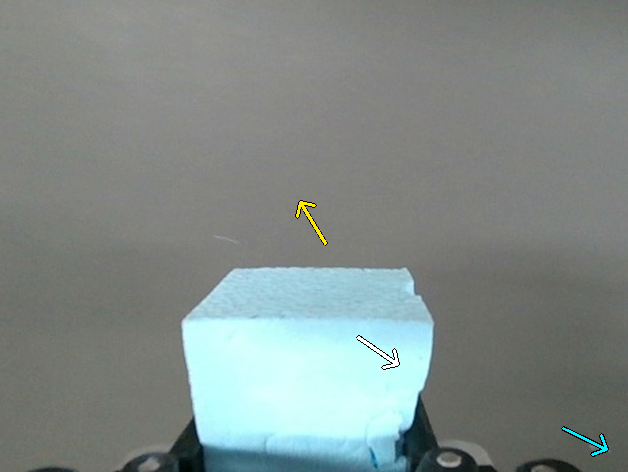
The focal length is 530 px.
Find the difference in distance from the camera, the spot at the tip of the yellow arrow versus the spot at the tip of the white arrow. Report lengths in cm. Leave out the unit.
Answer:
35.3
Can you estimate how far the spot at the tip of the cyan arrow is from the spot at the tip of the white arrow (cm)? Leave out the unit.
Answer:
49.4
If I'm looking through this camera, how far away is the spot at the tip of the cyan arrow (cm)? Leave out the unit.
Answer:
49.4
